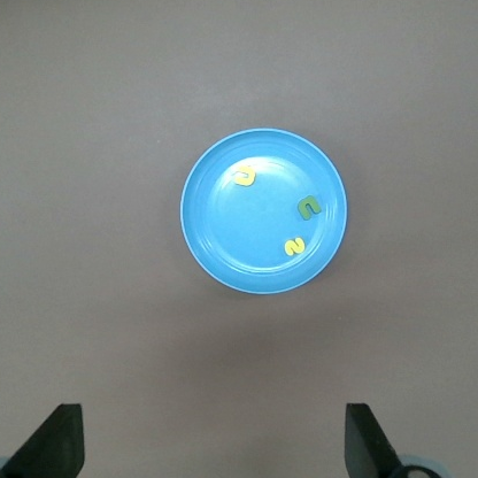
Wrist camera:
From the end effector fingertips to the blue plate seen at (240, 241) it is 39.7 cm.
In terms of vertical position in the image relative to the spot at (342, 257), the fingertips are further down.
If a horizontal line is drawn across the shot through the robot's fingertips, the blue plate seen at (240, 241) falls above it.
